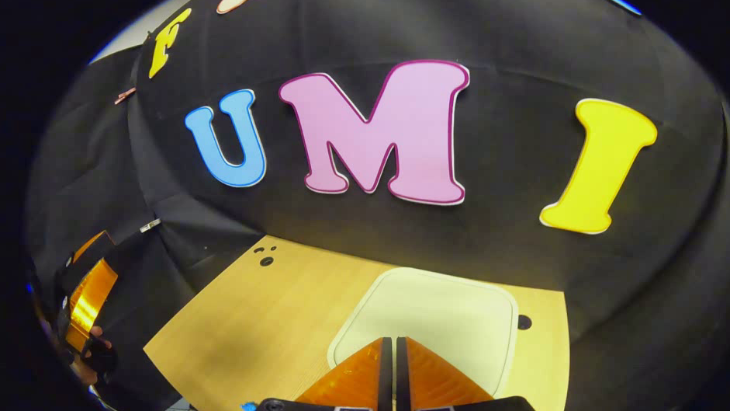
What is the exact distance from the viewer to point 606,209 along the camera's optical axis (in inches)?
11.28

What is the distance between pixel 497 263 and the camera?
1.692ft

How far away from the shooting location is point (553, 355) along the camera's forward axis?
33.6 centimetres

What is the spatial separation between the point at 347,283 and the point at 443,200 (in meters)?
0.396

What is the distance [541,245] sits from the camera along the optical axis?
0.419 m

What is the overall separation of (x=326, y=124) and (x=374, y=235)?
0.330m

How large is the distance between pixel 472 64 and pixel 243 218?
0.901 meters

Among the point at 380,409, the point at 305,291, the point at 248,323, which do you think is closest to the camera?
the point at 380,409

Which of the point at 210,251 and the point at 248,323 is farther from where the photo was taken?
the point at 210,251

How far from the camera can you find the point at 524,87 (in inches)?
10.46

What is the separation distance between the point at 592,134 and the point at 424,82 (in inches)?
10.61

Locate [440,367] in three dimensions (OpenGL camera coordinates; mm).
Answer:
(35, -89, -95)

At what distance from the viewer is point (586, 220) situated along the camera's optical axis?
1.055ft

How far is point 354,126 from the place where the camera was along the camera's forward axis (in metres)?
0.431

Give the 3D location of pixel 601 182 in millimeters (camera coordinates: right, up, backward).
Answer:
(377, 62, -269)

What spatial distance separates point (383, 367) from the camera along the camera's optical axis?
0.098m

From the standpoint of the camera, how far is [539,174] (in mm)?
333

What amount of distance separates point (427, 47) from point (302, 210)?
1.787 ft

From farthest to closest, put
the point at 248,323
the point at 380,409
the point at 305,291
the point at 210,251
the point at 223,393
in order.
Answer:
the point at 210,251 > the point at 305,291 > the point at 248,323 > the point at 223,393 > the point at 380,409

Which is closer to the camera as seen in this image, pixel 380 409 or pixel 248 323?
pixel 380 409

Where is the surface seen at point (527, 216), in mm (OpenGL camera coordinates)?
(296, -14, -391)

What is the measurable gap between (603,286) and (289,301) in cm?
84.5

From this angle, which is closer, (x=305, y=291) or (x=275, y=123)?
(x=275, y=123)
